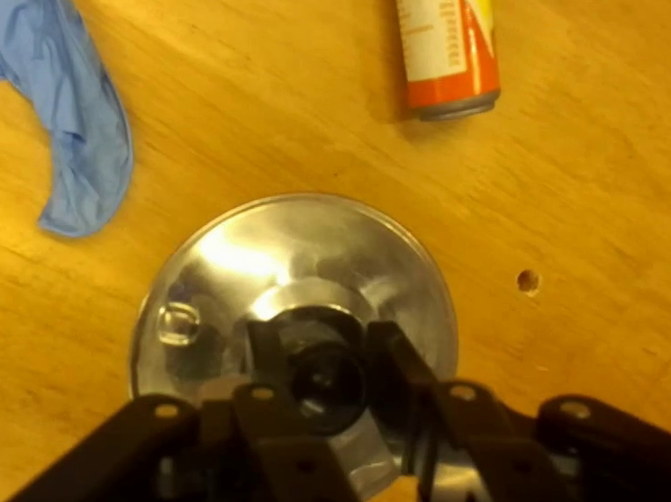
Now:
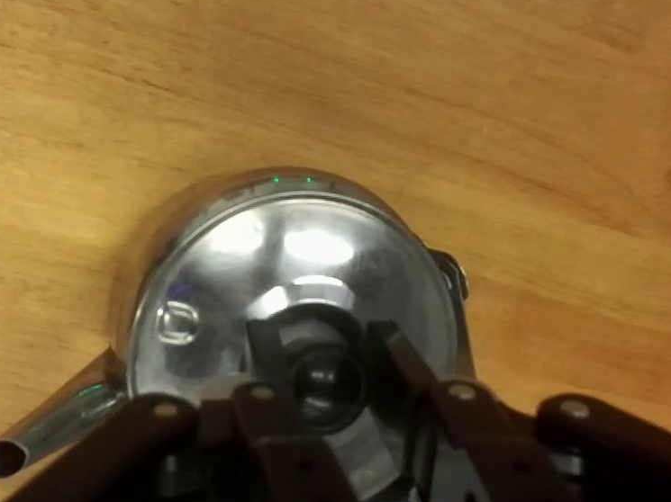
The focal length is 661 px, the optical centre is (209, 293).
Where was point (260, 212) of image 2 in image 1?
moved
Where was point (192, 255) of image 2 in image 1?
moved
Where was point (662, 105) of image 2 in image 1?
out of view
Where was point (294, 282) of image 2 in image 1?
moved
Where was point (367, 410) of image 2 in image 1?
moved
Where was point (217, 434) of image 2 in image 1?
on the gripper
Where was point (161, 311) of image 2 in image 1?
moved
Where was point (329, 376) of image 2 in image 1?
moved
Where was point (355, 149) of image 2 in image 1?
out of view
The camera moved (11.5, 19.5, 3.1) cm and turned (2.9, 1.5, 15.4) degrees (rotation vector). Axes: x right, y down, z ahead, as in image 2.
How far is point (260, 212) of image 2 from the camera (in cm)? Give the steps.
In image 1: it moved, so can't triangulate
Estimated depth: about 17.3 cm
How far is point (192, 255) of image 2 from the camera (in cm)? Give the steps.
In image 1: it moved, so can't triangulate
Estimated depth: about 17.3 cm
